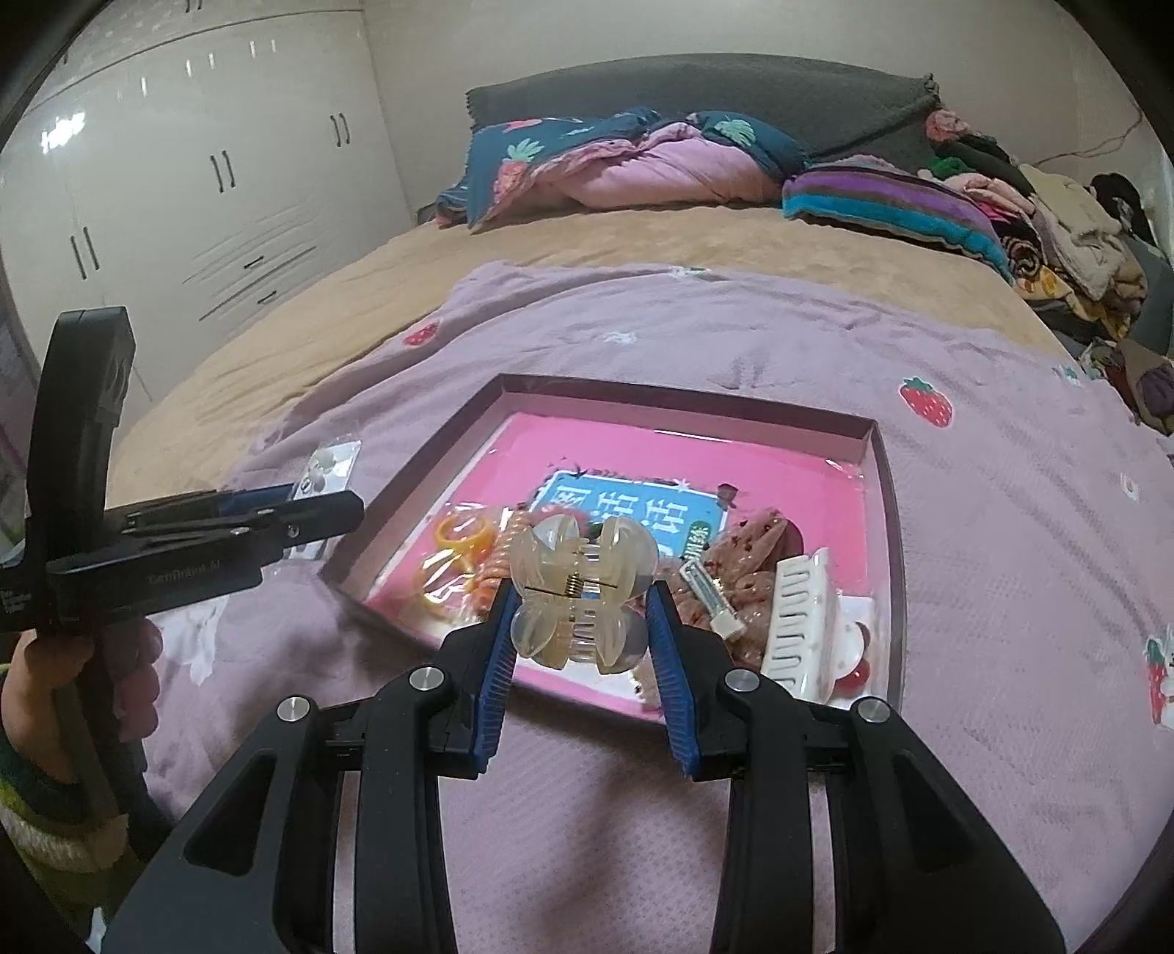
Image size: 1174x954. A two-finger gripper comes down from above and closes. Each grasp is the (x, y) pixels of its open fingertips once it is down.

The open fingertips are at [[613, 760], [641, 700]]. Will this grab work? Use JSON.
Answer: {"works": true}

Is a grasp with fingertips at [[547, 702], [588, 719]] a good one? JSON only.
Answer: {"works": false, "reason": "too_narrow"}

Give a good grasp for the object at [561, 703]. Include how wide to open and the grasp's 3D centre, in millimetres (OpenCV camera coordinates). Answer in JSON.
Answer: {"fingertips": [[573, 741], [594, 692]], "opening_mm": 26, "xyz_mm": [1, 106, 185]}

